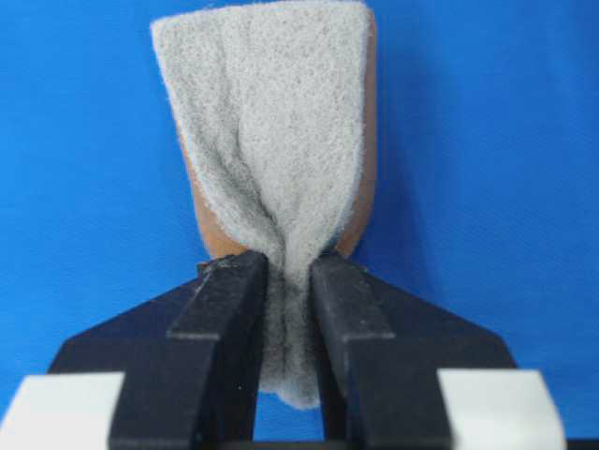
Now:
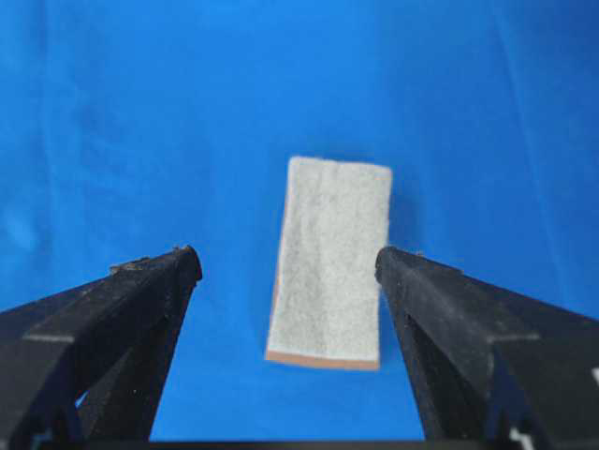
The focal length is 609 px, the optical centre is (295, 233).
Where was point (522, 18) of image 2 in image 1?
out of view
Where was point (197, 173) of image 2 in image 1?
out of view
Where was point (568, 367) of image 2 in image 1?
on the gripper
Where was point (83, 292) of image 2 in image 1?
on the gripper
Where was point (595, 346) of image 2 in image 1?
on the gripper
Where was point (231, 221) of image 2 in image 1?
out of view
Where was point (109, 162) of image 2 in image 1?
out of view
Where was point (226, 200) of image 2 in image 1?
out of view
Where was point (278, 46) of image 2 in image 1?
out of view
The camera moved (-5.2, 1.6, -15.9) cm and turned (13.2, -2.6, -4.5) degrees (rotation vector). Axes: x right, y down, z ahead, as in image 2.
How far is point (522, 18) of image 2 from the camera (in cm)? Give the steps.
Same point in image 1: out of view, so can't triangulate
Estimated depth: about 39.1 cm
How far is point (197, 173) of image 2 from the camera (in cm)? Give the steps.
Same point in image 1: out of view, so can't triangulate
Estimated depth: about 35.7 cm
